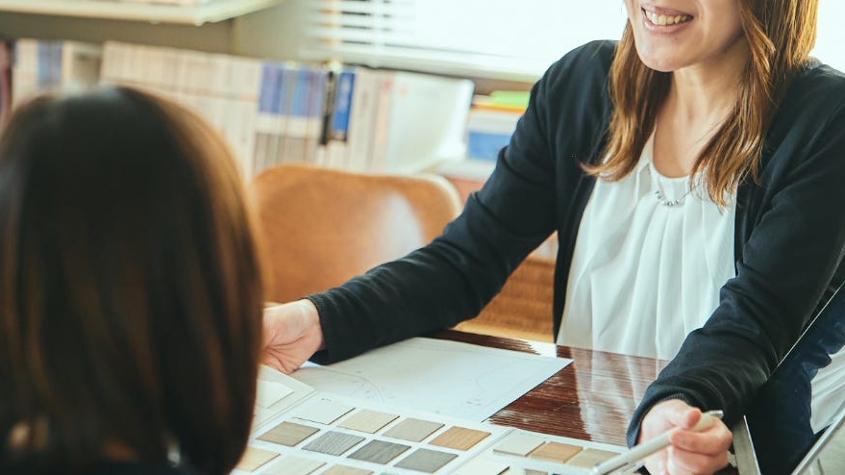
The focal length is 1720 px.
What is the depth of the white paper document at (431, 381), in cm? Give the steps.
Opposite edges: (293, 378), (568, 359)
Real size ≈ 30.6 cm
Apparent size = √((568 − 293)² + (378 − 359)²) = 276 px
Depth = focal length × real size / apparent size = 1720 × 30.6 / 276 = 190.7 cm
